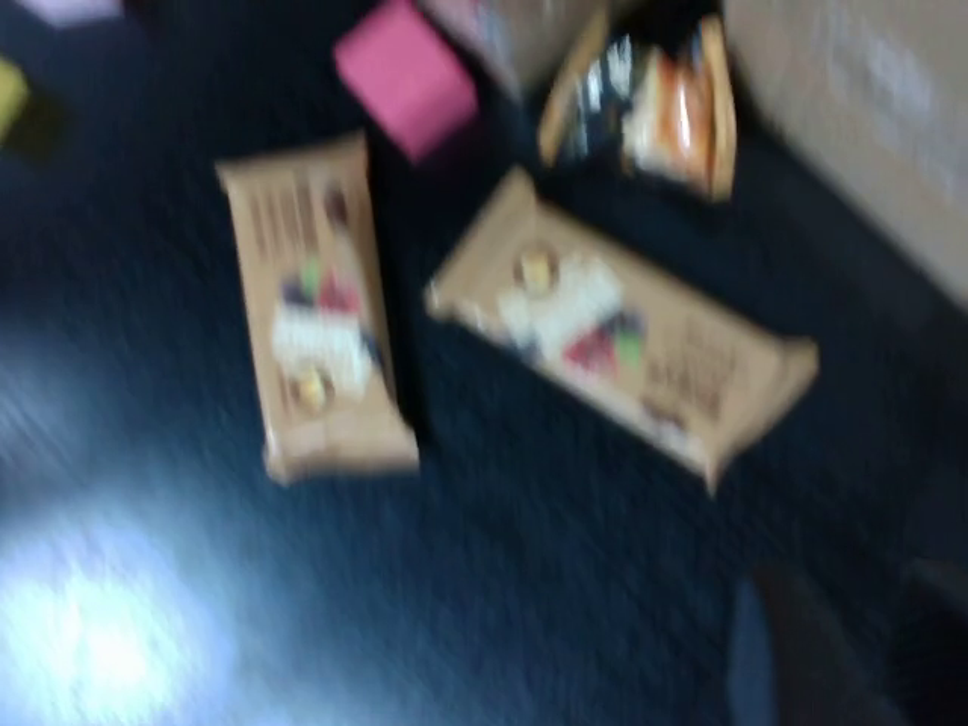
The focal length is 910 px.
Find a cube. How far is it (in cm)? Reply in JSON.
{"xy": [404, 73], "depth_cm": 36.0}
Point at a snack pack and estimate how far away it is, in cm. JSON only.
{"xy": [651, 106], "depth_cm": 34.5}
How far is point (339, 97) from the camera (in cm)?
39.5
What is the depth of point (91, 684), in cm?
39.7
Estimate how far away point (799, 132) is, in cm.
34.7
